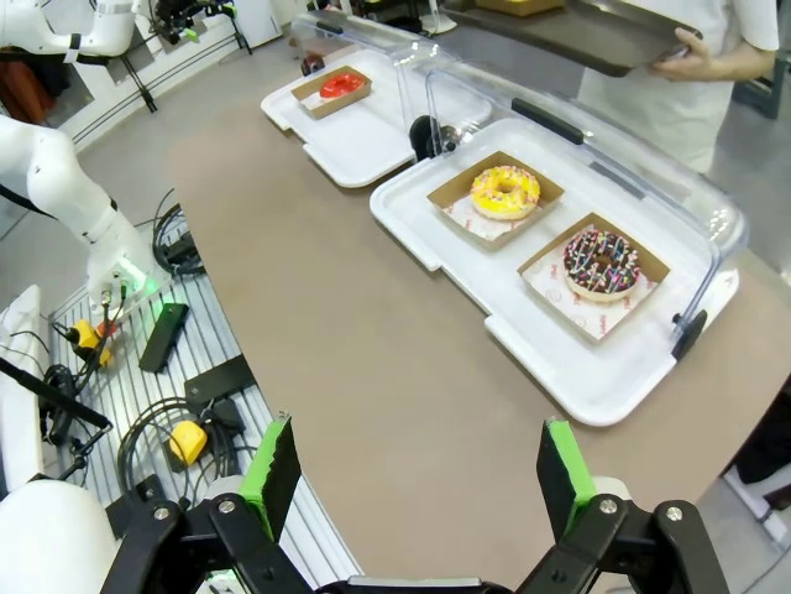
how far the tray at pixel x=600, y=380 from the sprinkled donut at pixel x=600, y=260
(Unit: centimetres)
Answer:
13.9 centimetres
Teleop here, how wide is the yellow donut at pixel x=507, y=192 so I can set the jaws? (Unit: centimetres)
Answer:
9.3 centimetres
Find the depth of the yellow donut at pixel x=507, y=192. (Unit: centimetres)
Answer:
59.2 centimetres
